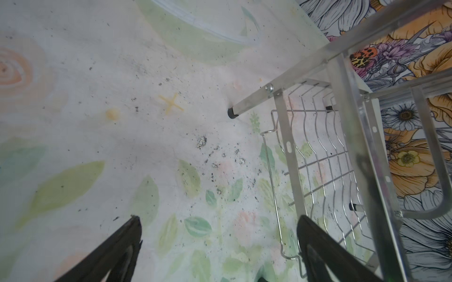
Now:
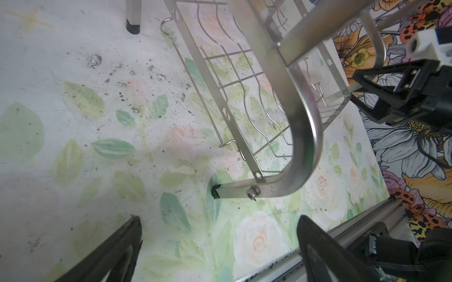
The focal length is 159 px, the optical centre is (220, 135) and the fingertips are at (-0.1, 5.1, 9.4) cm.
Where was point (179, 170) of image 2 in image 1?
[237, 256]
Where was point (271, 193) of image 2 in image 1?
out of view
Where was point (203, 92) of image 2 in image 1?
[269, 178]
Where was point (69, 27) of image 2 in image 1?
[192, 111]
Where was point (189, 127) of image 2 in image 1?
[252, 213]
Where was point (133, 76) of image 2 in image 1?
[223, 158]
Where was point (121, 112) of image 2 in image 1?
[209, 192]
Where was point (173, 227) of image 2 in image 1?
out of view
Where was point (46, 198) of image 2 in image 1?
[147, 266]
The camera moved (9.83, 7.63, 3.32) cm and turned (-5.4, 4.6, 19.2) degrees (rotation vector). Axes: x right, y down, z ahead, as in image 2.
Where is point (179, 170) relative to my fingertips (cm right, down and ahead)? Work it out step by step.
In image 1: (237, 256)
Lens distortion: small
With the camera's turn undone = (237, 256) rotated by (5.4, -4.6, -19.2) degrees = (257, 224)
Parallax in x = 257 - 179 = 78 px
Pixels from centre = 257 - 220 = 37 px
Depth = (focal length · move right - pixels from centre · move ahead) / parallax = (159 · 9.83 - 37 · 3.32) / 78 = (1562.97 - 122.84) / 78 = 1440.13 / 78 = 18.5 cm
Right of the camera ≈ -4.8 cm
Down from the camera ≈ 3.7 cm
Offset = (right, down, depth) - fingertips = (-4.8, 3.7, 18.5) - (-0.1, 5.1, 9.4) = (-4.7, -1.4, 9.1) cm
Between the fingers? no
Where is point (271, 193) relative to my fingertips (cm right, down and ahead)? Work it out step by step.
In image 1: out of view, so can't triangulate
Depth ≈ 12.0 cm
Right of the camera ≈ 3.8 cm
Down from the camera ≈ 4.1 cm
Offset = (right, down, depth) - fingertips = (3.8, 4.1, 12.0) - (-0.1, 5.1, 9.4) = (3.9, -1.0, 2.6) cm
Between the fingers? no
